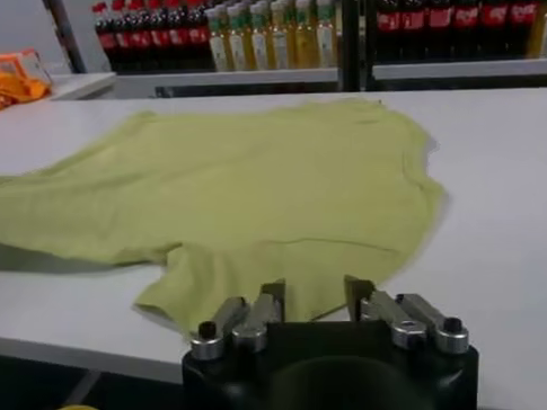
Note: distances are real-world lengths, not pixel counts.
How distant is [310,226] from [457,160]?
214 millimetres

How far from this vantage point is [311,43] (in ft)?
3.796

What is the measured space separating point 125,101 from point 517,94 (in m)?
0.760

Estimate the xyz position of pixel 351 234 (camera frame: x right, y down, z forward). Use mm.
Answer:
(71, 27, 336)

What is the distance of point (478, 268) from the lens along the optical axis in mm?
283

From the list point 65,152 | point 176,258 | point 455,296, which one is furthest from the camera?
point 65,152

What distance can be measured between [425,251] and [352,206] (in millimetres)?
93

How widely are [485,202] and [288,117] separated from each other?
0.345 m

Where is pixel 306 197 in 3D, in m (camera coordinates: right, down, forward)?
(0.036, -0.008, 0.406)

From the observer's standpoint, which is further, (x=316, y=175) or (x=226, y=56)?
(x=226, y=56)

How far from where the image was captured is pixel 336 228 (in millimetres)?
350

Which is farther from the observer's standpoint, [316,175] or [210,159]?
[210,159]

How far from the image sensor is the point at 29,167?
0.587 m

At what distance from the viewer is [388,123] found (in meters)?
0.543

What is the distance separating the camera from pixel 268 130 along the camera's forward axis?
0.579 m

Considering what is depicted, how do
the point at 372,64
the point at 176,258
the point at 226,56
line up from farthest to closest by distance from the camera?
1. the point at 226,56
2. the point at 372,64
3. the point at 176,258

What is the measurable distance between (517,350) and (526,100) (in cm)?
49.1

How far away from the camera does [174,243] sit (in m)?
0.354

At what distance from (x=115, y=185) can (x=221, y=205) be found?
15.4 centimetres

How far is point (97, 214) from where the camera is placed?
1.405ft

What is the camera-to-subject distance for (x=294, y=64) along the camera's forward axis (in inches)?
47.39

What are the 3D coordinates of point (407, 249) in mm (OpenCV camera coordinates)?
(116, 38, 312)

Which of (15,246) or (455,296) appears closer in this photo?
(455,296)
